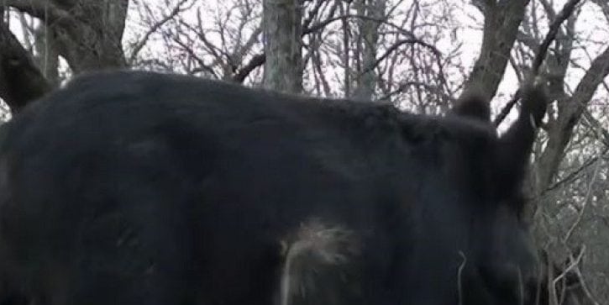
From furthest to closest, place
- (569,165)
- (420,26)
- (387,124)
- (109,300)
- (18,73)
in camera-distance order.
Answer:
(420,26), (569,165), (18,73), (387,124), (109,300)

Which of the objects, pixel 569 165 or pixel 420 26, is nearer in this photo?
pixel 569 165

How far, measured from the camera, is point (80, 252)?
7272mm

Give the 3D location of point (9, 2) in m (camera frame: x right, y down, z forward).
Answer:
(-2.49, -1.27, 12.40)

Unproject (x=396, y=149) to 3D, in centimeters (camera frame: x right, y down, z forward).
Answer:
(53, -1, 850)

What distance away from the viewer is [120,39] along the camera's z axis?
12998mm

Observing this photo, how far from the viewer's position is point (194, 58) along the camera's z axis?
610 inches

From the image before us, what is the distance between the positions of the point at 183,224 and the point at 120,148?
1.65ft

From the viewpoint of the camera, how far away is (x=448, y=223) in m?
8.48

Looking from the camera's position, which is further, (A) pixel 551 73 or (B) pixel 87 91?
(A) pixel 551 73

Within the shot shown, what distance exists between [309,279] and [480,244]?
2544 mm

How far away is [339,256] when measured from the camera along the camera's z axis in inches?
239

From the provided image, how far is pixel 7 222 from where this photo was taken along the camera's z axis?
7.48 meters

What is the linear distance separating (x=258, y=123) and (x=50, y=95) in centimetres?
113

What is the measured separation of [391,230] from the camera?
27.0 feet

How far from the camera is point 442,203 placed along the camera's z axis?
850 centimetres

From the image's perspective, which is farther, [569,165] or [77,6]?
[569,165]

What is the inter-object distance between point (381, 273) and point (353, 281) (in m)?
0.30

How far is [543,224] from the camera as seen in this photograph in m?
8.11

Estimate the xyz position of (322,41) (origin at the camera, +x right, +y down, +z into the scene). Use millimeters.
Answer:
(234, -1404, 18653)

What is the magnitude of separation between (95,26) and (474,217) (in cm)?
465

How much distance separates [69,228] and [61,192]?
7.1 inches

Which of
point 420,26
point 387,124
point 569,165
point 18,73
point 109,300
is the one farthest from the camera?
point 420,26
